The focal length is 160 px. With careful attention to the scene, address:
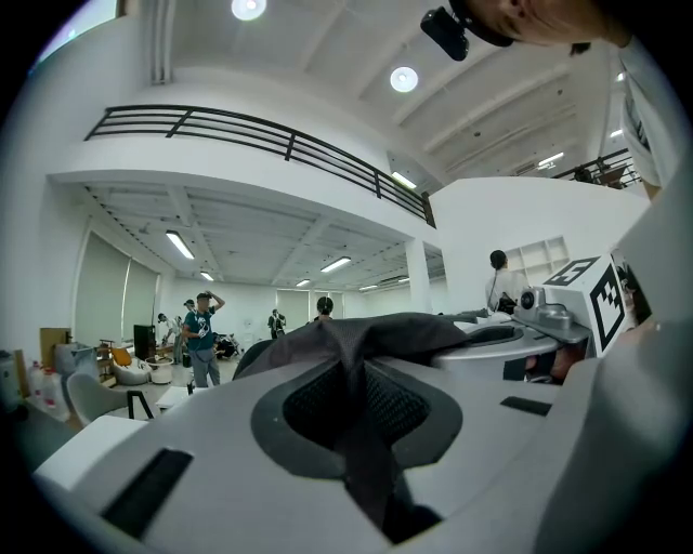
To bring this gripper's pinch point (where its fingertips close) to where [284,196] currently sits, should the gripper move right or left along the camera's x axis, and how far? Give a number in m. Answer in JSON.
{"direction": "left", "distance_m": 0.617}

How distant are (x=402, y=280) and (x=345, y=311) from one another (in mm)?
2148

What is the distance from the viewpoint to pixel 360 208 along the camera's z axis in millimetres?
1913

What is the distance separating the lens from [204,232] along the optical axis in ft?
7.404

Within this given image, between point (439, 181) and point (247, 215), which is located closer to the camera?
point (247, 215)

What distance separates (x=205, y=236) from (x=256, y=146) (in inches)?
76.18

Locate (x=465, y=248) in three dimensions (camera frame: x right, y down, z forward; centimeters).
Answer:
(214.5, -49.1, 255.3)

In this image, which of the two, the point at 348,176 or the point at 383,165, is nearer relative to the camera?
the point at 348,176

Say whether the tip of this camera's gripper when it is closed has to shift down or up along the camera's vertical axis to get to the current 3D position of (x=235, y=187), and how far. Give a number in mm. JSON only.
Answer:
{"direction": "up", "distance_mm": 867}

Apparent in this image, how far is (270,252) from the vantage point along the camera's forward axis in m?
3.425

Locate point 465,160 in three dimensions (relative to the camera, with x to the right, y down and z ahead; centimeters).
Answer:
(410.4, -397.8, 420.7)

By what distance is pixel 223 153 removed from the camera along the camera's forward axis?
43.79 inches

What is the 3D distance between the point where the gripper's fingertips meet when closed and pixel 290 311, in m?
5.525

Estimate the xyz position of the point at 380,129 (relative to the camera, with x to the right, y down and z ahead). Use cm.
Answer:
(80.2, -341.9, 301.5)

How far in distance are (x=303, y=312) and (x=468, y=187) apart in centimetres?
562.6

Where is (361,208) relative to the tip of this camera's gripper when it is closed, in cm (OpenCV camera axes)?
(17.6, -88.5, 181.5)

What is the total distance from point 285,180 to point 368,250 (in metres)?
2.432

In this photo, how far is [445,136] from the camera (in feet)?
11.621

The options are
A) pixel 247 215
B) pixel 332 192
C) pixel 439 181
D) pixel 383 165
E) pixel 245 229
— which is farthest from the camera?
pixel 439 181

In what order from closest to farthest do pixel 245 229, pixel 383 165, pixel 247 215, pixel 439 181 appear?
pixel 247 215 < pixel 245 229 < pixel 383 165 < pixel 439 181

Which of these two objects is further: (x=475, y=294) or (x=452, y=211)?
(x=452, y=211)

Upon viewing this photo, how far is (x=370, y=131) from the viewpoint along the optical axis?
2842 millimetres

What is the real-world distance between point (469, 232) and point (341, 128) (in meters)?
3.122

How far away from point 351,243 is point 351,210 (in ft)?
4.443

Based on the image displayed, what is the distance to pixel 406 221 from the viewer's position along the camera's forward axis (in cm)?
243.6

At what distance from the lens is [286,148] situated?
171.5 centimetres

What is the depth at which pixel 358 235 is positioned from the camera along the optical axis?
2.835m
